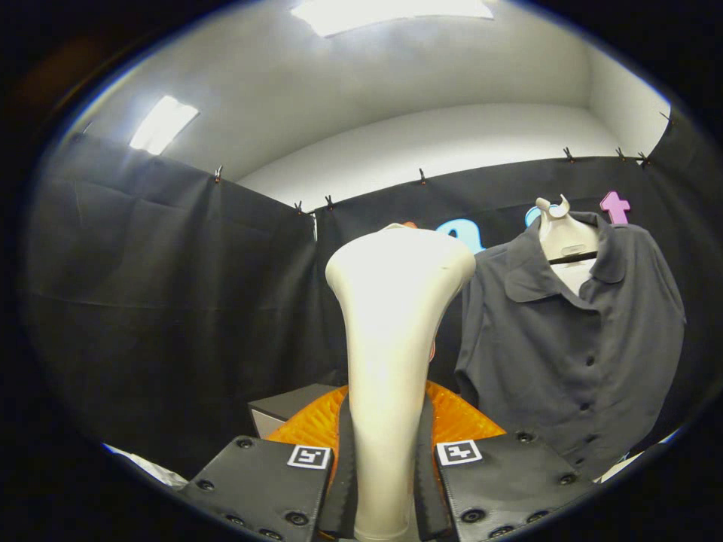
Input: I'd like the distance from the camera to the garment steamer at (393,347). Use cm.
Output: 10.7 centimeters
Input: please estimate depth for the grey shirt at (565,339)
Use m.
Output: 0.264 meters
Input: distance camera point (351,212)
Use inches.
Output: 55.1 inches
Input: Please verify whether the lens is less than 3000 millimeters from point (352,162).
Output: Yep
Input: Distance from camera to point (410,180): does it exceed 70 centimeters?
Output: Yep
